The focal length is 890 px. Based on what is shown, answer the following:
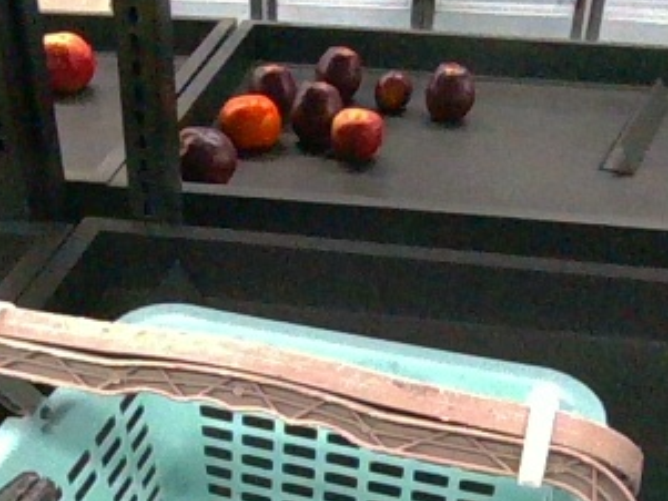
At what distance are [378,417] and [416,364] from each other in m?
0.222

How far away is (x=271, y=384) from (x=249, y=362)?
0.44 inches

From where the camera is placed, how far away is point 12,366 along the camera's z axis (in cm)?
32.2

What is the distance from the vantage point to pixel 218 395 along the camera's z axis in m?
0.300

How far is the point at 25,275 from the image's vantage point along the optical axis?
82.8 centimetres

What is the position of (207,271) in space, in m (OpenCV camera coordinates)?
(-0.128, 0.022, 0.902)

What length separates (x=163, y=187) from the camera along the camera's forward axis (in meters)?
0.907

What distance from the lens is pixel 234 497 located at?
57.2 cm

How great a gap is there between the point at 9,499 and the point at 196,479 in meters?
0.496

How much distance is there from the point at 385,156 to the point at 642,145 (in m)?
0.390

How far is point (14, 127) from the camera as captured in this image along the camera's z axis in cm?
89.7

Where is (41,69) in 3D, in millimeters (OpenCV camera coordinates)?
(-301, -185, 922)

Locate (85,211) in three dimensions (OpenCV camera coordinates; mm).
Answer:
(-281, -43, 1009)

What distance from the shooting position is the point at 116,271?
910 mm

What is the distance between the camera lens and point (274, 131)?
51.79 inches

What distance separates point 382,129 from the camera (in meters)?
1.266

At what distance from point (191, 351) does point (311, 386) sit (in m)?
0.046
